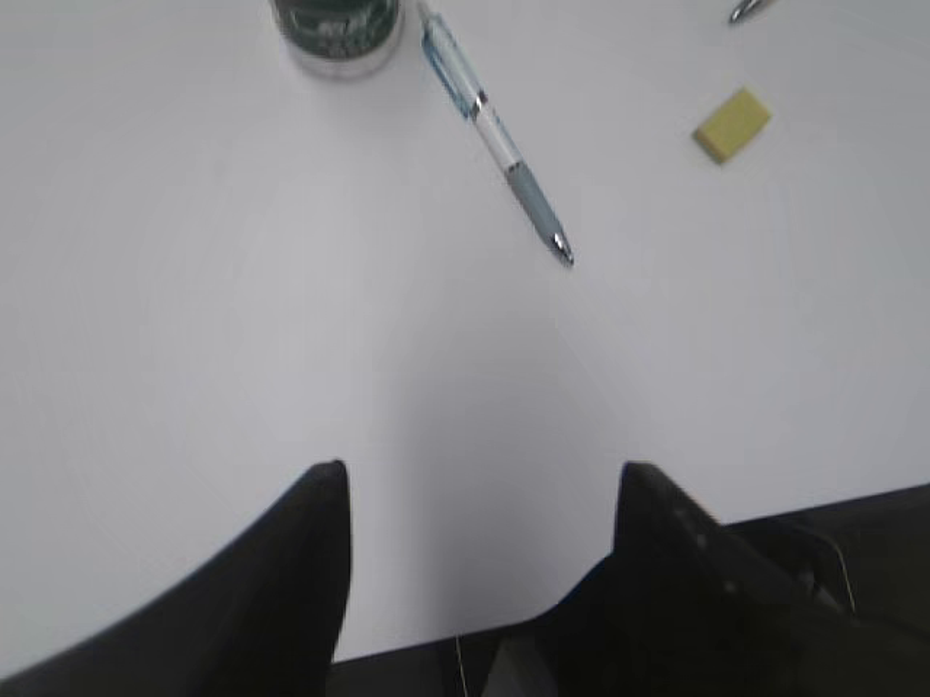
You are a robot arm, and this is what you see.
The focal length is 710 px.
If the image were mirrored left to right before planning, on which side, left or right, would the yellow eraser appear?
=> Left
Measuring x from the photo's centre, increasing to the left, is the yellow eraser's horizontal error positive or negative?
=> Negative
